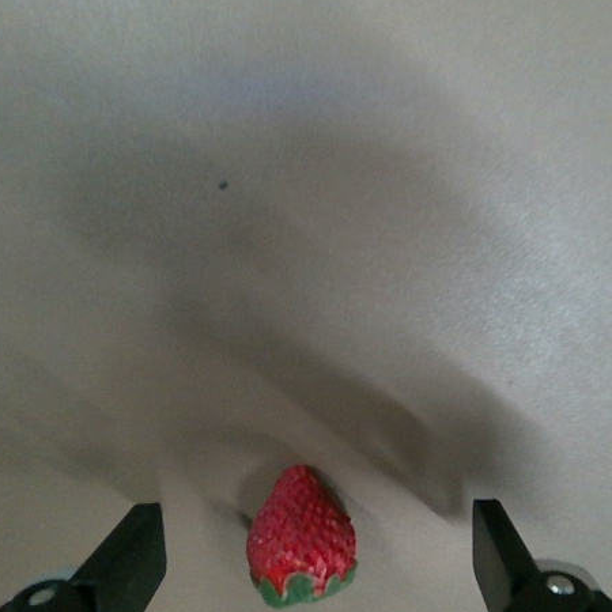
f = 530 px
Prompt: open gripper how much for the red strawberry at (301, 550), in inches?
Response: 1.1 in.

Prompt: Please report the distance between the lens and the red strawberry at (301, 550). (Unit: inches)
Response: 5.5 in.

